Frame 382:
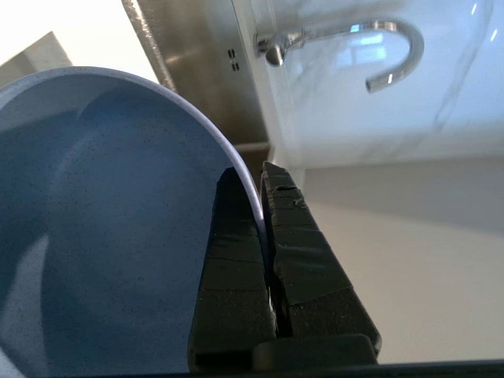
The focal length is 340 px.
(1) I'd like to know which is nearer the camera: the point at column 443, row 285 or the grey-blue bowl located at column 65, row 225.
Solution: the grey-blue bowl located at column 65, row 225
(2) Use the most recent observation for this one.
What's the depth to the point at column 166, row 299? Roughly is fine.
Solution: approx. 5 inches
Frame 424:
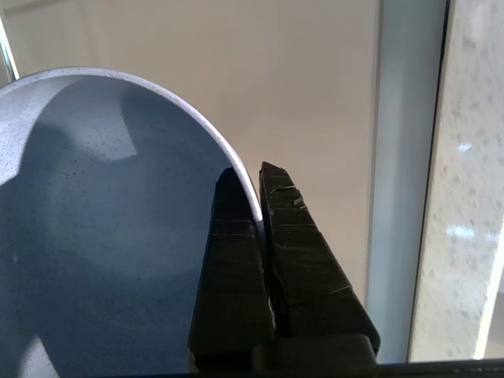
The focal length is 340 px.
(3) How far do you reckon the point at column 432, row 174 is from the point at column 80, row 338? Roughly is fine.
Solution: approx. 8 inches
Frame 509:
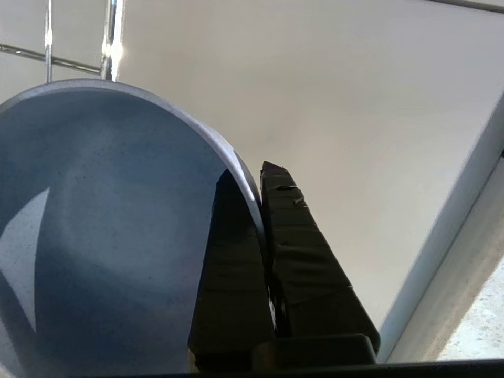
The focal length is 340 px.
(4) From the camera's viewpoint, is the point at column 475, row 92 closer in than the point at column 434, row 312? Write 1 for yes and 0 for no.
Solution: 1
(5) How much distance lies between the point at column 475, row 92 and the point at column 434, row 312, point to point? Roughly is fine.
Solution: approx. 6 inches
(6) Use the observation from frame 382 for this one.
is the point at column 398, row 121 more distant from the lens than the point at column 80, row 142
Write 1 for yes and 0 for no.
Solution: 1
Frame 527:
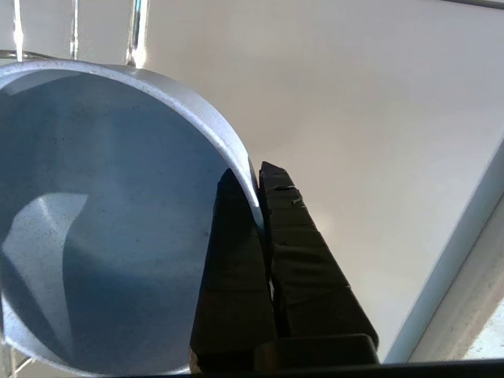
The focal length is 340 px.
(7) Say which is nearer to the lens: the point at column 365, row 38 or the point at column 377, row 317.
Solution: the point at column 365, row 38
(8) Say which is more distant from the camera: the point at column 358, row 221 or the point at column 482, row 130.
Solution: the point at column 358, row 221
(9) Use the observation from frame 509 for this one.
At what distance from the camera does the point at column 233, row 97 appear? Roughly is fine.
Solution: approx. 10 inches
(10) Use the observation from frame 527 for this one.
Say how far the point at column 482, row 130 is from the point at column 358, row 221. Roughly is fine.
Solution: approx. 4 inches
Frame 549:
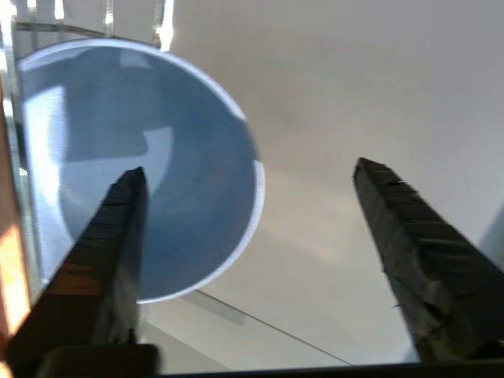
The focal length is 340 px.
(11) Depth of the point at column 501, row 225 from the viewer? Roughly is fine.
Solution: approx. 9 inches
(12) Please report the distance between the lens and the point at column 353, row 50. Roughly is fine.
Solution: approx. 9 inches
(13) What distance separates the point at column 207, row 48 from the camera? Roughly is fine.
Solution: approx. 11 inches
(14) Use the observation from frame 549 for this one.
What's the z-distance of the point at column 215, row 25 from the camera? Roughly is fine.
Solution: approx. 10 inches
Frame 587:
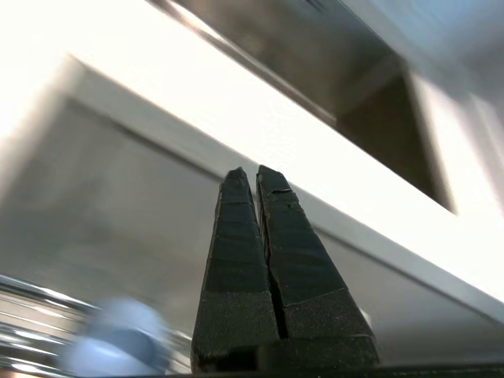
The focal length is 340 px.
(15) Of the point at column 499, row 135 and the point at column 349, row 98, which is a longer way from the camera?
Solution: the point at column 349, row 98
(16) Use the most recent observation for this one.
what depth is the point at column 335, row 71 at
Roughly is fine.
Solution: approx. 33 inches
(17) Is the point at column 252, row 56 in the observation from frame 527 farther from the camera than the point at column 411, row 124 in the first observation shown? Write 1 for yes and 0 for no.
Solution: 0
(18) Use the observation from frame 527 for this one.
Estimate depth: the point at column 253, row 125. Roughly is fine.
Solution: approx. 10 inches
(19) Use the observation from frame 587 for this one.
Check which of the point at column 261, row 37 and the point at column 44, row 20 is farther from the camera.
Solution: the point at column 261, row 37
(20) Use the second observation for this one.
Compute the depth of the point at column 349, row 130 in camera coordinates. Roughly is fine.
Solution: approx. 10 inches
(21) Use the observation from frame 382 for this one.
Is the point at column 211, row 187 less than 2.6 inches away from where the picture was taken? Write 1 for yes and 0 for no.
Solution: 0
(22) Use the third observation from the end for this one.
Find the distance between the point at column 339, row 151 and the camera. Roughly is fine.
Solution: approx. 10 inches
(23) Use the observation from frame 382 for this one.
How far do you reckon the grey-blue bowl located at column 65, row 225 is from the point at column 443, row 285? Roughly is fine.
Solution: approx. 30 inches
